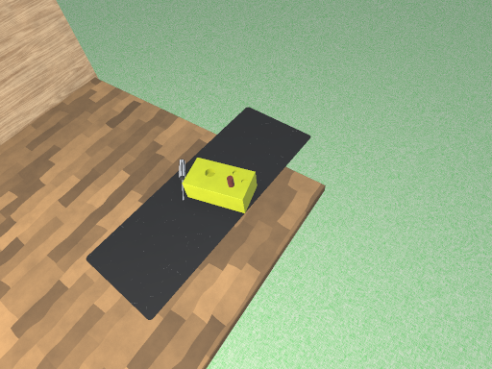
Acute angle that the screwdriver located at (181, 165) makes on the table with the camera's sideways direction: 82°
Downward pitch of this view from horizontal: 54°
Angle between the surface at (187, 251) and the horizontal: 0°
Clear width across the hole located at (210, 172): 2.9 cm
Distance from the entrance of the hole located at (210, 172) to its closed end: 1.8 cm
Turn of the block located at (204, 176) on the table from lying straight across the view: 21°
